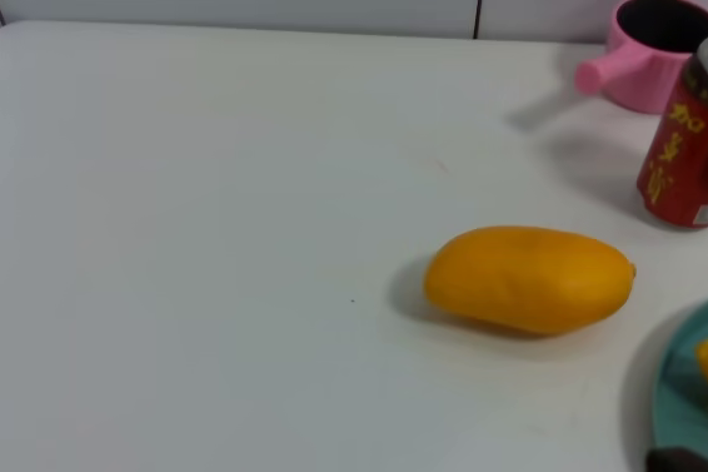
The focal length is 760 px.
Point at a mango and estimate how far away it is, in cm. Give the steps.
Location: (531, 278)
Edges: (427, 264), (628, 295)
Apparent size = √((628 − 427)² + (295 − 264)²) = 203 px
Real size ≈ 12.0 cm
Depth = focal length × real size / apparent size = 760 × 12.0 / 203 = 44.9 cm
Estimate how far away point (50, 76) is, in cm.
63.5
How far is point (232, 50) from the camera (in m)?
0.676
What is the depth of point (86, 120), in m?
0.599
